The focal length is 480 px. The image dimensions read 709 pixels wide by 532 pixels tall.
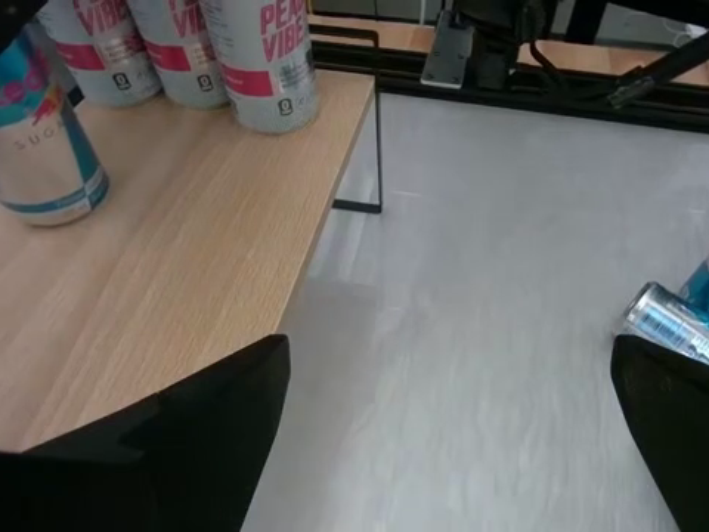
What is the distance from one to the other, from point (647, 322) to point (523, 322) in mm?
94

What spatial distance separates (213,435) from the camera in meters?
0.07

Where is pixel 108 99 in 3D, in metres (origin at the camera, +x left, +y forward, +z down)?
(0.162, 0.334, -0.110)

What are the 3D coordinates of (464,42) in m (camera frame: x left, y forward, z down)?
(-0.143, 0.608, -0.290)

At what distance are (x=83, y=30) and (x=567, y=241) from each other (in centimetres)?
40.7

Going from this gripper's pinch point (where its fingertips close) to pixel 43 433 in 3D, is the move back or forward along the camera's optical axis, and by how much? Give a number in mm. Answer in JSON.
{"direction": "forward", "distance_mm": 99}

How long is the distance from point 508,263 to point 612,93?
273 millimetres

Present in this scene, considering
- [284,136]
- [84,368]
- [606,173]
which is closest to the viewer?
[84,368]

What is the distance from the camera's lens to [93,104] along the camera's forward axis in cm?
34.3

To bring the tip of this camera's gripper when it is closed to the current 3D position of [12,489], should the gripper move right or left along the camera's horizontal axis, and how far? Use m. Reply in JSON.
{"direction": "left", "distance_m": 0.050}

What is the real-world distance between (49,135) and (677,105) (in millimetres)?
631

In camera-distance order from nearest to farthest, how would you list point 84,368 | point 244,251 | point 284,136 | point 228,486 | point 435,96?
point 228,486 → point 84,368 → point 244,251 → point 284,136 → point 435,96

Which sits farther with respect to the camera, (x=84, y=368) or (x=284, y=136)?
(x=284, y=136)

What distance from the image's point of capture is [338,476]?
1.074ft

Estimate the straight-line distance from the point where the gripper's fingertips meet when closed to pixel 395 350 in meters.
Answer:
0.28

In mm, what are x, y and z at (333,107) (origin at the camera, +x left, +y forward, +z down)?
(14, 334, -110)

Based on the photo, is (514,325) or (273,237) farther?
(514,325)

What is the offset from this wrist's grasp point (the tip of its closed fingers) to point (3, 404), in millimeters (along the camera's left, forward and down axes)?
(169, 108, 38)

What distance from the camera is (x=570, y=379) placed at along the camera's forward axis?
1.170 ft

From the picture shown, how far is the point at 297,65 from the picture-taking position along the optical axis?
286 millimetres

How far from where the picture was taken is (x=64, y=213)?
27.4 cm

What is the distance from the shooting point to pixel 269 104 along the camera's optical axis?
11.65 inches

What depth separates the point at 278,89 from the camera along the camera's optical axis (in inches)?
11.40

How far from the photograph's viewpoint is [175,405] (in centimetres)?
7.3

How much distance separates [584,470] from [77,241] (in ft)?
1.14

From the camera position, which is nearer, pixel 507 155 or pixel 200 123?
pixel 200 123

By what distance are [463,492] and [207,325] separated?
206 millimetres
